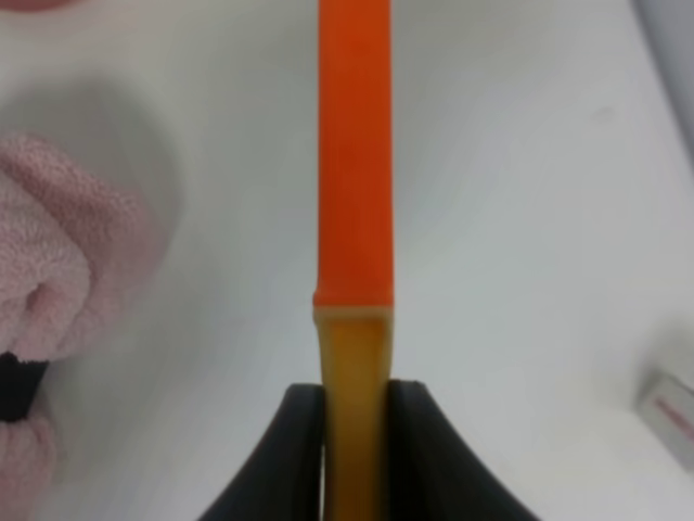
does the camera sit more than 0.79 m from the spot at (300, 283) no
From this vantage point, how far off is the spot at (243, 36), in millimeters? approximately 317 mm
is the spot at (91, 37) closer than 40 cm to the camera yes
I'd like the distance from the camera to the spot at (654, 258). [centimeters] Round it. approximately 33 cm
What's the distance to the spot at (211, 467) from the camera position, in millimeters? approximately 313 mm
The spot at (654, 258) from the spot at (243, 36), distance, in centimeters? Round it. approximately 23 cm
